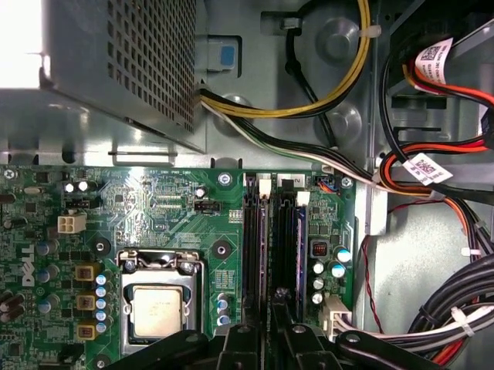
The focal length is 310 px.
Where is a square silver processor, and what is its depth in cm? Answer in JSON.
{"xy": [157, 304], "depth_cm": 18.3}
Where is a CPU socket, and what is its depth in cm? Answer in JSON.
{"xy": [162, 281], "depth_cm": 18.2}
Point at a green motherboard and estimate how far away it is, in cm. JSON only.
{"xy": [79, 227], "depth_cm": 18.2}
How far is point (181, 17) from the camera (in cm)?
12.7
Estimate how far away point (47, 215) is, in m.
0.188
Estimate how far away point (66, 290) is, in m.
0.189
